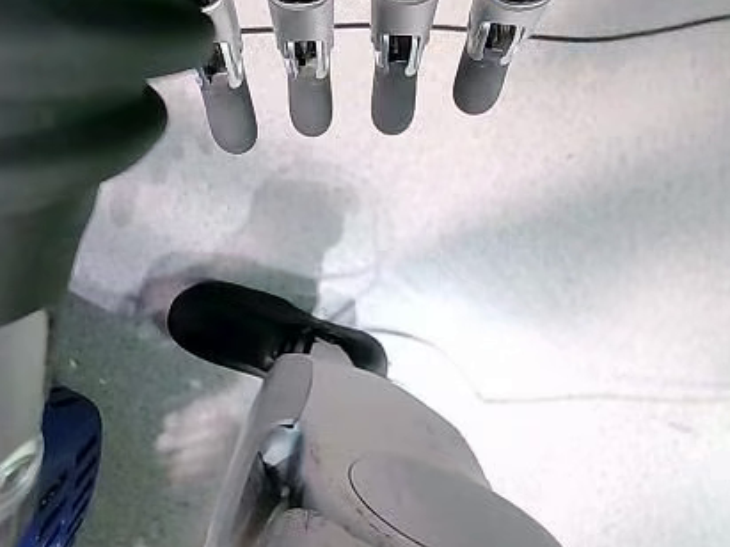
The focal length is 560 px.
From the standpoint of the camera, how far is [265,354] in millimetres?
462

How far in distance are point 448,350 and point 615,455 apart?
0.191 metres

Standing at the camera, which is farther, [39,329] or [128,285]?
[128,285]

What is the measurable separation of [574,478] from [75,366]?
48.1cm

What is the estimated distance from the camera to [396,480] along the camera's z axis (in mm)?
202

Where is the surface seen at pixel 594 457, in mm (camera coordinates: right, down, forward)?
(220, 176, 559)

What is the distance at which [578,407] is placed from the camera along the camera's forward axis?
55.4 cm

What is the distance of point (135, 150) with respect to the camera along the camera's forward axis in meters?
0.062

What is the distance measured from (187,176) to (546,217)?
34.6 cm

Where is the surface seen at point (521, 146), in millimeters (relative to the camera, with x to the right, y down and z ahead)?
(150, -122, 539)

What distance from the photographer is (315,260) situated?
21.07 inches

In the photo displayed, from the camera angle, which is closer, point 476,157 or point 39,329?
point 39,329

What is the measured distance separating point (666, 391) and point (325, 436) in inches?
18.24

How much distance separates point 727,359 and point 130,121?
0.634 metres

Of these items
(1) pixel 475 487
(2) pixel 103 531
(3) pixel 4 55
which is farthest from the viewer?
(2) pixel 103 531

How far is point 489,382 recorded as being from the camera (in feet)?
1.793

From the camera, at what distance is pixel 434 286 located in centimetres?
54.4

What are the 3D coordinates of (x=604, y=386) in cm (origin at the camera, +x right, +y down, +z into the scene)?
(23.0, 10.8, 55.4)

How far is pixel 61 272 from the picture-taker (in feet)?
0.229

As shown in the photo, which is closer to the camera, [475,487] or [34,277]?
[34,277]

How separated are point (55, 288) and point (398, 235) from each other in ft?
1.570

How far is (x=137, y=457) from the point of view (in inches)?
20.17

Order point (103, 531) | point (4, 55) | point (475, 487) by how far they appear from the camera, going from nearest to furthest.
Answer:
point (4, 55) → point (475, 487) → point (103, 531)
